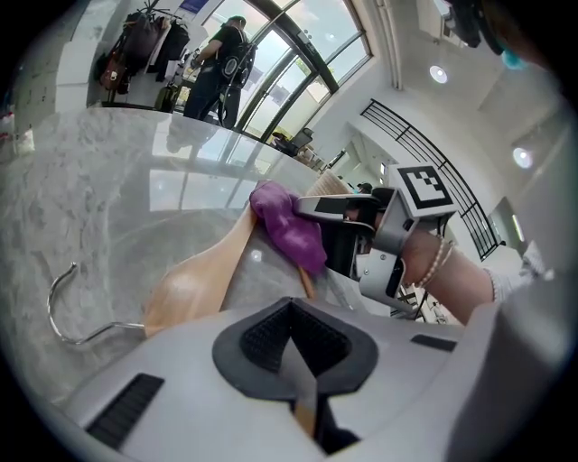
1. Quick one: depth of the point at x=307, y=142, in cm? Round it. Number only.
299
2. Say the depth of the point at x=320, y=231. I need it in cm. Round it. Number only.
19
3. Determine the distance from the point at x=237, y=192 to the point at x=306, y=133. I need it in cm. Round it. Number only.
377
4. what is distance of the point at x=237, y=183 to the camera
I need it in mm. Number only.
205
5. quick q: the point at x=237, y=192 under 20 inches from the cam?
yes
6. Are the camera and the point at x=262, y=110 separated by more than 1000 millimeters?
yes
